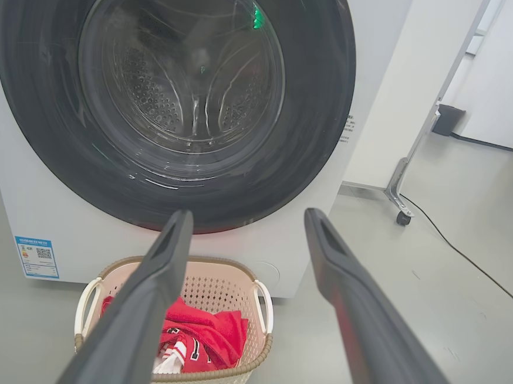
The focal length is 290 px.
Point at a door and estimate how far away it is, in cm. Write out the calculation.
Pixel: (324, 108)
Opposite edges: (6, 97), (351, 97)
Size in the image = 351 − 6 = 345 px
Physical size ≈ 45.5 cm
Distance = focal length × physical size / size in the image = 290 × 45.5 / 345 = 38.2 cm
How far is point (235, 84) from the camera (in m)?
0.44
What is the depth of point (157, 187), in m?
0.47
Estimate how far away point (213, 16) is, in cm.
39.5
